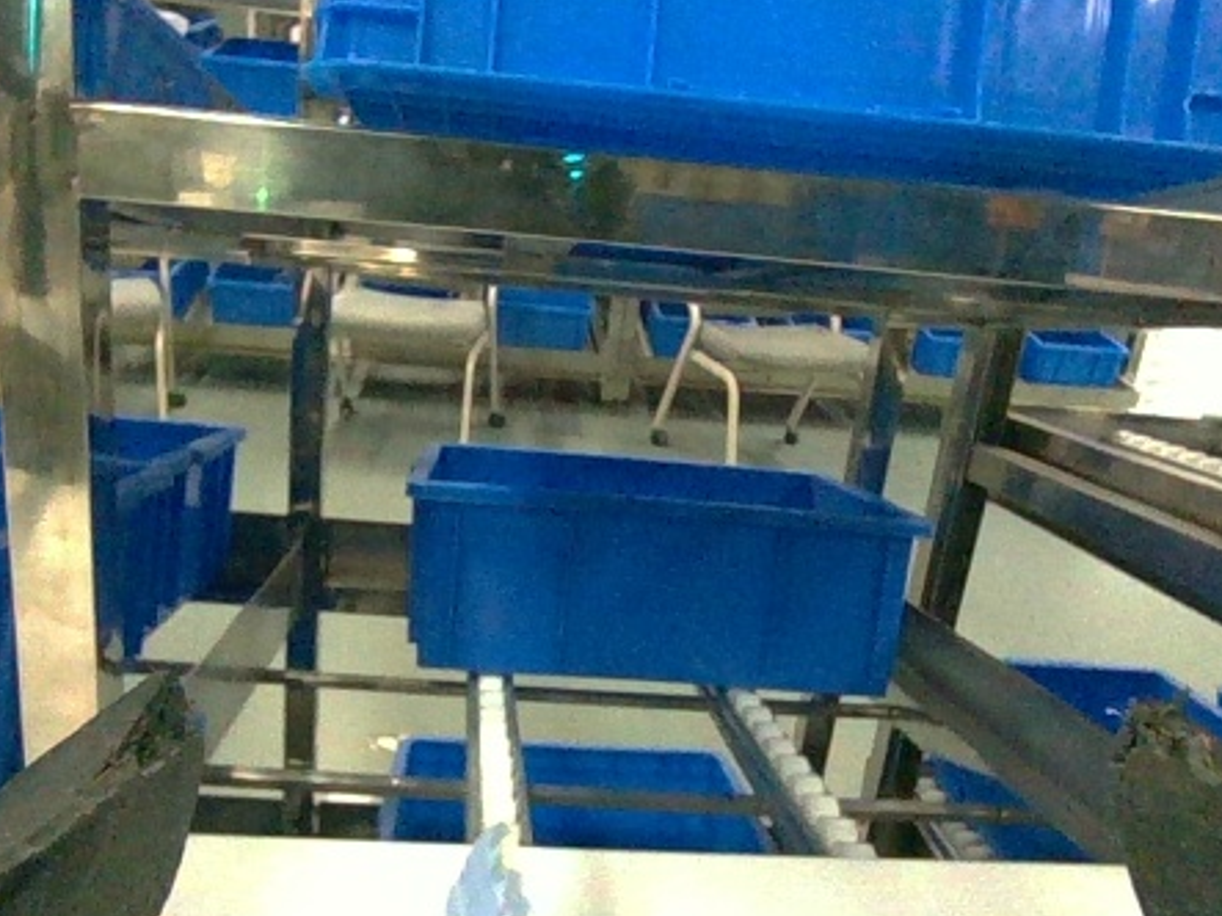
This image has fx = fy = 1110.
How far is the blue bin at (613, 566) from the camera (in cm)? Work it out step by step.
Real size ≈ 45.0 cm
Edge pixels: (411, 555), (904, 584)
Size in the image = √((904 − 411)² + (584 − 555)²) = 494 px
Depth = focal length × real size / size in the image = 1110 × 45.0 / 494 = 101.1 cm
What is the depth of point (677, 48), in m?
0.443
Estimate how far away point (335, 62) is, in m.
0.430
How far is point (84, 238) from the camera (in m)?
0.464
